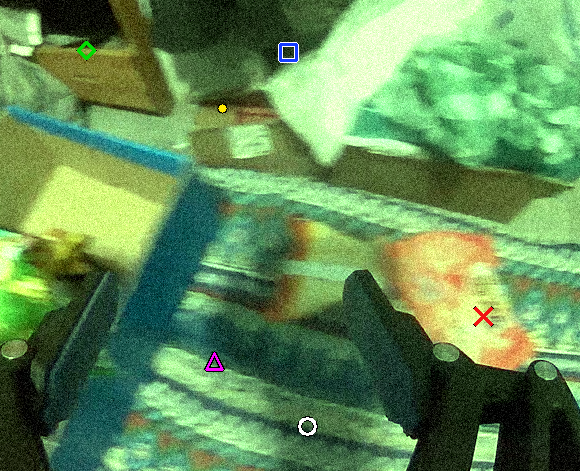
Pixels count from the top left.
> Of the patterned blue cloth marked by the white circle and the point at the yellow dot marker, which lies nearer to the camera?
the patterned blue cloth marked by the white circle
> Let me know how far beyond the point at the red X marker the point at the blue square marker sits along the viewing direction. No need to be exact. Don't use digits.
one hundred eighty millimetres
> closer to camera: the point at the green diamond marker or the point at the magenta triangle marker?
the point at the magenta triangle marker
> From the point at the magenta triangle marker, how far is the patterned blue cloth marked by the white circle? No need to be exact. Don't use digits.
eighty-nine millimetres
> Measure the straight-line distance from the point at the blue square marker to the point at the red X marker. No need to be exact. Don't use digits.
three hundred eighty-five millimetres
